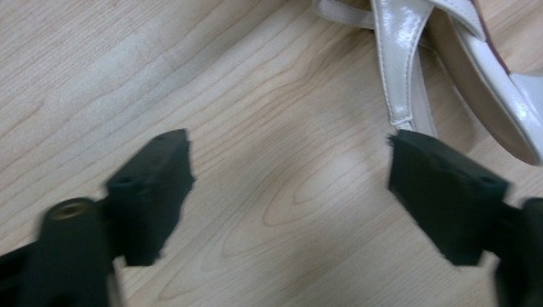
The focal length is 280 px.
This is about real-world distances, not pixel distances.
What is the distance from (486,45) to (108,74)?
180 millimetres

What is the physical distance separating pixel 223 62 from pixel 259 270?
123mm

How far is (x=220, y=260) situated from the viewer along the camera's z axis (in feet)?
0.536

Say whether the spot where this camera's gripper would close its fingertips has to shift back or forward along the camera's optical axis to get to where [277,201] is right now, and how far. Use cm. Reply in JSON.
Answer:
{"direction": "forward", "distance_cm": 5.0}

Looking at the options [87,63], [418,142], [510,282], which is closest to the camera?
[510,282]

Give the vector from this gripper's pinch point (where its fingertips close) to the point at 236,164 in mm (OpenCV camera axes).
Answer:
(-30, 0, 48)

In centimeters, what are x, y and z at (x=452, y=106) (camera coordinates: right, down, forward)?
(11.0, -2.8, 16.5)

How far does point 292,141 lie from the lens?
0.528ft

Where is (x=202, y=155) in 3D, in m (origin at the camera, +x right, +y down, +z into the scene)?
(-0.038, 0.001, 0.159)

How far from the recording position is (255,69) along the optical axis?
0.157 m

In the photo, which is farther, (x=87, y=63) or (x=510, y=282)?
(x=87, y=63)

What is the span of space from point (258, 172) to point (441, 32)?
0.377 ft

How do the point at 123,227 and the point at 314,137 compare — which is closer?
the point at 123,227

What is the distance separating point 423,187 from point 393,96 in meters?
0.054

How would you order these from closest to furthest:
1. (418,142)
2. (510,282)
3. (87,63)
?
1. (510,282)
2. (418,142)
3. (87,63)

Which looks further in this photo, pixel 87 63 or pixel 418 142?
pixel 87 63

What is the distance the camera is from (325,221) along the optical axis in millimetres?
165

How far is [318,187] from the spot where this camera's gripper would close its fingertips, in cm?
5.6

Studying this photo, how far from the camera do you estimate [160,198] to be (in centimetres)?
7.5

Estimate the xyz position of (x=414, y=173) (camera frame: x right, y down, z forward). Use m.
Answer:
(0.046, 0.007, 0.088)

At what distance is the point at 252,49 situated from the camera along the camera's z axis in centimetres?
15.6

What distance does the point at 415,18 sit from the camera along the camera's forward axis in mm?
111

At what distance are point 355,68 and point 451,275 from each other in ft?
0.466

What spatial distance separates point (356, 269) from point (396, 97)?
106 millimetres

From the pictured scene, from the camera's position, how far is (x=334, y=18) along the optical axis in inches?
6.21

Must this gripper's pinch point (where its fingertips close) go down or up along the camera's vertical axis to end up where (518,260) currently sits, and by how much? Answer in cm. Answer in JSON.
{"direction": "down", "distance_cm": 1.8}

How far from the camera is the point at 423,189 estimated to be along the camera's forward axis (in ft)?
0.277
